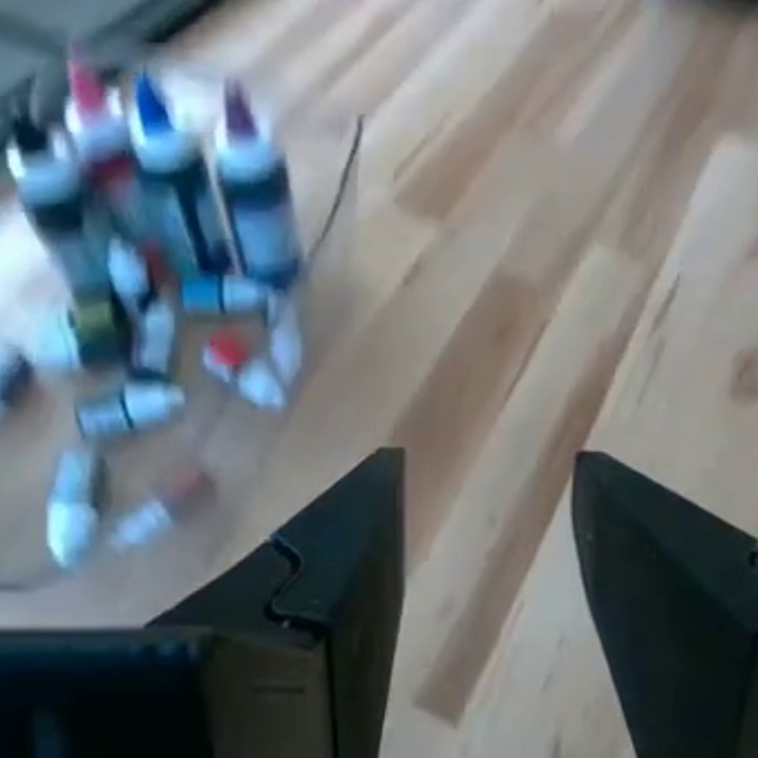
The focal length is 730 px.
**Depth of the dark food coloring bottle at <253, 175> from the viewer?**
Somewhere near 13.5 inches.

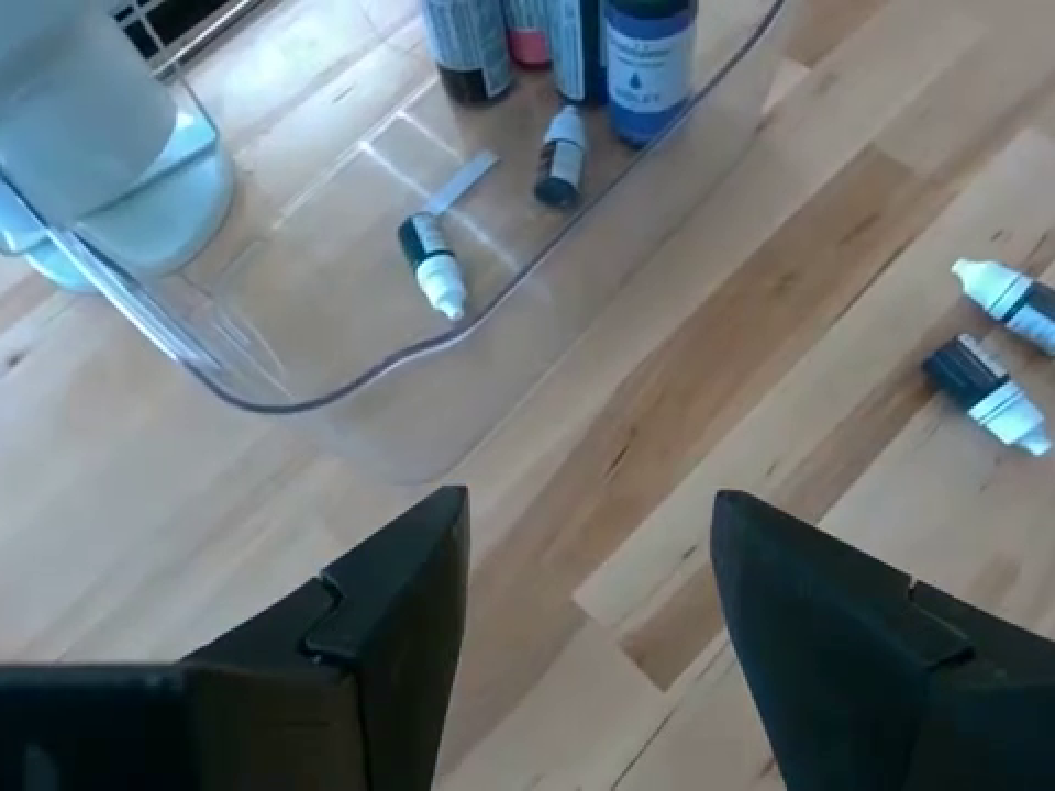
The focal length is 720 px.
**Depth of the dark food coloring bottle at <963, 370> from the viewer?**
Somewhere near 10.0 inches.

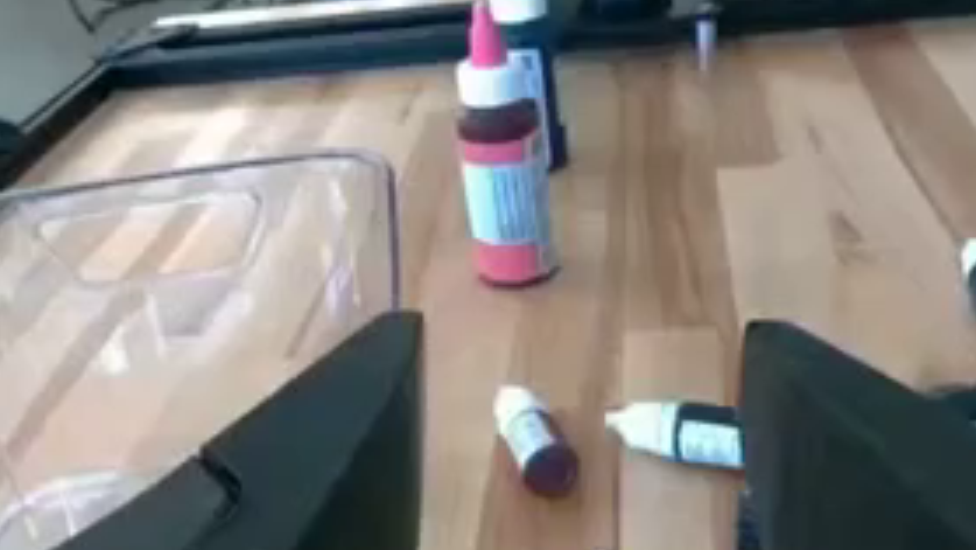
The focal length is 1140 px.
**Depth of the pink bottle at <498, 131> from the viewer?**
Somewhere near 19.0 inches.

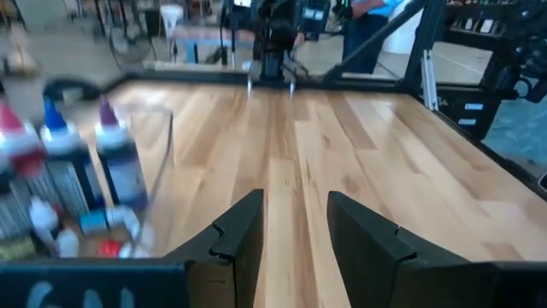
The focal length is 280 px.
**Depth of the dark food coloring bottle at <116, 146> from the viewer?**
Somewhere near 10.3 inches.

